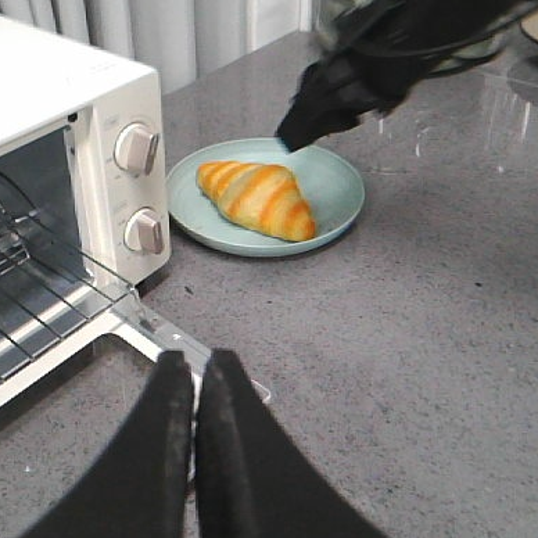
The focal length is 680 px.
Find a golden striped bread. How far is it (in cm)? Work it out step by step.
Location: (258, 197)
Edges: (249, 228), (266, 164)
Size in the image = √((266 − 249)² + (228 − 164)²) = 66 px
Physical size ≈ 6.7 cm
Depth = focal length × physical size ÷ size in the image = 680 × 6.7 ÷ 66 = 69.0 cm
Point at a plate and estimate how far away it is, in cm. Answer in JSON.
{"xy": [332, 187], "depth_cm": 70.2}
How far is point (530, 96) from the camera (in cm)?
86.1
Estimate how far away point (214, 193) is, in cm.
67.4
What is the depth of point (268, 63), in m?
0.982
